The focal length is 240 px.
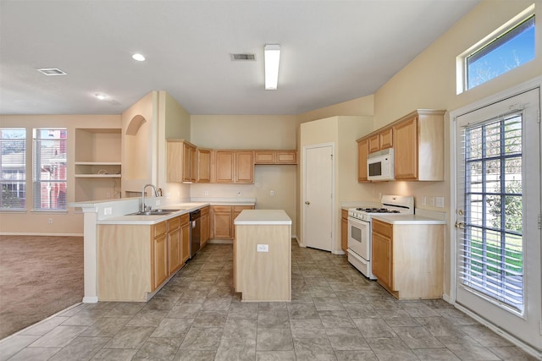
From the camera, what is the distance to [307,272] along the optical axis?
3.60m

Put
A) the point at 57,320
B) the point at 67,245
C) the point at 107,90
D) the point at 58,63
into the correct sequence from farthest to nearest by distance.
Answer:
the point at 67,245 → the point at 107,90 → the point at 58,63 → the point at 57,320

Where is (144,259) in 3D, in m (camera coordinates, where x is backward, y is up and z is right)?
(-2.74, -0.91, -1.46)

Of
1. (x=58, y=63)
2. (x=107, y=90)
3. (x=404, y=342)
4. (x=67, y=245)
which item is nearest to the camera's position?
(x=404, y=342)

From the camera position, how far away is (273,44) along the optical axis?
9.68ft

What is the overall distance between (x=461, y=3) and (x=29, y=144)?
8.85 m

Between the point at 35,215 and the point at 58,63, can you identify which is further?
the point at 35,215

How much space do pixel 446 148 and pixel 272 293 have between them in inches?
103

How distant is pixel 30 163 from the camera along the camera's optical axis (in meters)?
6.02

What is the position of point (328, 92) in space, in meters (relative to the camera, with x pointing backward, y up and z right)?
(-4.55, 1.68, 1.09)

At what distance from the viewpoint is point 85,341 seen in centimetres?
203

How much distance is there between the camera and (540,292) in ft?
5.91

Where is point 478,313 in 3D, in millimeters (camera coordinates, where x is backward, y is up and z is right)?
(-2309, -1288, 2015)

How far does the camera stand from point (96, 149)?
6438mm

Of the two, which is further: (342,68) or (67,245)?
(67,245)

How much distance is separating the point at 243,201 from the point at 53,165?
4977mm

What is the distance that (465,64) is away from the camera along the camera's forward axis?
2.60 metres

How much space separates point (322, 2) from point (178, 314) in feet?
11.2

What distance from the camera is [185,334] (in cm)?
212

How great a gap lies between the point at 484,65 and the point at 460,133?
2.20 ft

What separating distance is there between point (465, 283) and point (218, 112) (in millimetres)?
5379

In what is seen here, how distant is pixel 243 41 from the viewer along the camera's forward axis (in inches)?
115

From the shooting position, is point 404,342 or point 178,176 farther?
point 178,176
